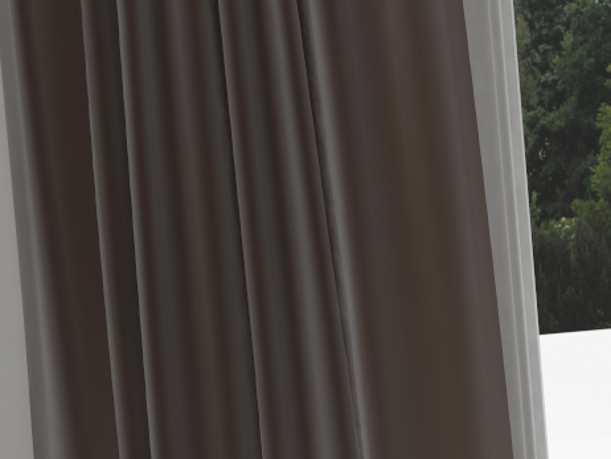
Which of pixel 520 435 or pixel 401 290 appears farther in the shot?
pixel 520 435

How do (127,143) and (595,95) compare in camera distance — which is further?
(595,95)

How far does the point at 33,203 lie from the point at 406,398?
43 centimetres

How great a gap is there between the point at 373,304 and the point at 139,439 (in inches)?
11.1

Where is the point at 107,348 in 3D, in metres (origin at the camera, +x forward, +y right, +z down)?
(1.22, -0.21, 0.12)

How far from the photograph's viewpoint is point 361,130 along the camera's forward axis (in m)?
1.17

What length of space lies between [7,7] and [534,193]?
2.55ft

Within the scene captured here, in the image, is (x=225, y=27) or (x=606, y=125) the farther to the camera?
(x=606, y=125)

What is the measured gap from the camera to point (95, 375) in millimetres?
1214

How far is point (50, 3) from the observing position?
1.19 meters

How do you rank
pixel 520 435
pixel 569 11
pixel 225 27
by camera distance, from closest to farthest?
pixel 225 27
pixel 520 435
pixel 569 11

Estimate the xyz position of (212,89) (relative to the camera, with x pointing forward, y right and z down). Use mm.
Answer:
(1176, -93, -139)

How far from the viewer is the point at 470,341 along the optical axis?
1177mm

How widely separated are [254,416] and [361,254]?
211 mm

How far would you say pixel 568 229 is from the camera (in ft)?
5.43

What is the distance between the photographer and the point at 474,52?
1313mm

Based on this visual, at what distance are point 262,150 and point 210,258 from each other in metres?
0.12

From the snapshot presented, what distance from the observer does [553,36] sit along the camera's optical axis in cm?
164

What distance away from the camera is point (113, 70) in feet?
3.89

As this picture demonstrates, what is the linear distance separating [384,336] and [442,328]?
6 cm

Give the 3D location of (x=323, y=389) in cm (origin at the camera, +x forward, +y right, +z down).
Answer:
(117, 2, 16)

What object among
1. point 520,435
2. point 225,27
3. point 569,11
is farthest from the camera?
point 569,11

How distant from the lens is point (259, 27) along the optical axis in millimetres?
1186
